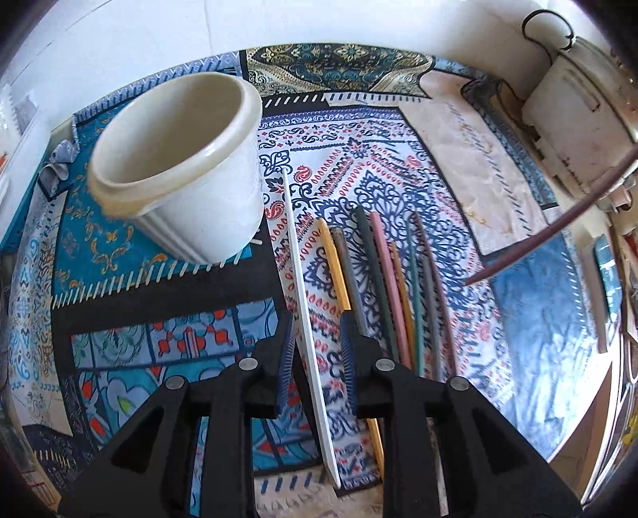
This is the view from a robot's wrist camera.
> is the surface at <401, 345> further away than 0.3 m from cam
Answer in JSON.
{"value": false}
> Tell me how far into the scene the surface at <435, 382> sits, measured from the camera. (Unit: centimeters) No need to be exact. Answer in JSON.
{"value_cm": 7}
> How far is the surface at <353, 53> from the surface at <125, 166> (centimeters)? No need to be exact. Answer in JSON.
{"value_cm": 26}
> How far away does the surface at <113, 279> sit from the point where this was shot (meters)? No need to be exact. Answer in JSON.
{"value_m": 0.14}
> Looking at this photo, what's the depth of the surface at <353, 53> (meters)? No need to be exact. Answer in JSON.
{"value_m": 0.21}
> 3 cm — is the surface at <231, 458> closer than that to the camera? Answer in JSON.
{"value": false}
